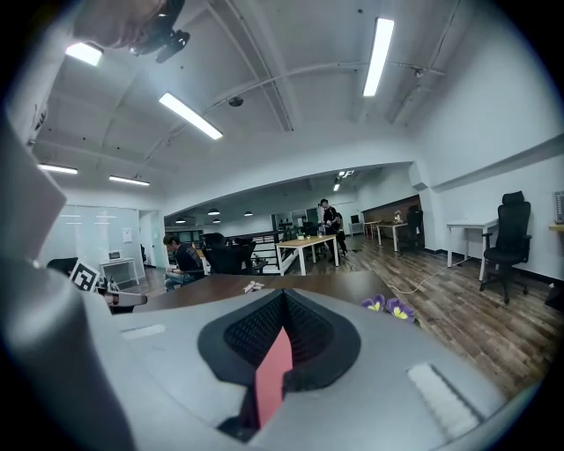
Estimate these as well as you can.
Of point (326, 138) and point (312, 104), the one with the larger depth is point (326, 138).
The depth of point (252, 140) is 2.98 m.
Of point (193, 226) and point (192, 138), the one farther from the camera is point (193, 226).
